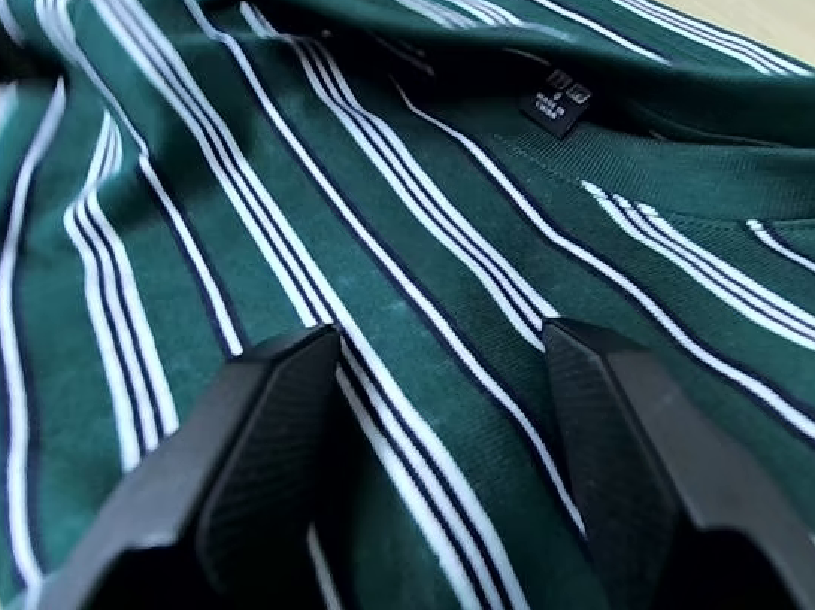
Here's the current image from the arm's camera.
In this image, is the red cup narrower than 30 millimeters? Red cup not visible.
Determine the physical width of the small dark neck label. 15 millimeters.
